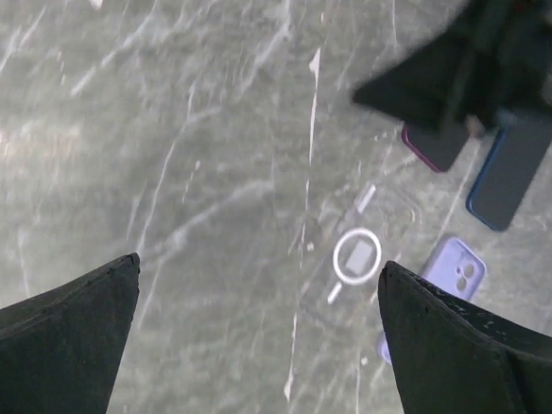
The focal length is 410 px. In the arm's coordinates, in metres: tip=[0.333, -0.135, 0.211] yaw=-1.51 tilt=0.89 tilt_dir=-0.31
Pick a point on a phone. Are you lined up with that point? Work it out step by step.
Phone: pixel (522, 143)
Spot straight below the gripper: (166, 222)
Gap right in the image ≈ 0.392 m
Gap up in the image ≈ 0.083 m
Image right, in the arm's axes = (cos(yaw), sin(yaw)) = (cos(-1.51), sin(-1.51)) = (0.061, -0.998)
Image up, in the arm's axes = (-sin(yaw), cos(yaw)) = (0.998, 0.061)
Move = gap right × image right + gap up × image up = 0.392 × (0.061, -0.998) + 0.083 × (0.998, 0.061) = (0.107, -0.386) m
Target = tip + move = (0.333, -0.135) + (0.107, -0.386) = (0.440, -0.521) m
Length of the move = √(0.107² + (-0.386)²) = 0.401 m
Lined up (within 0.02 m)? 0.401 ≥ 0.02, so no
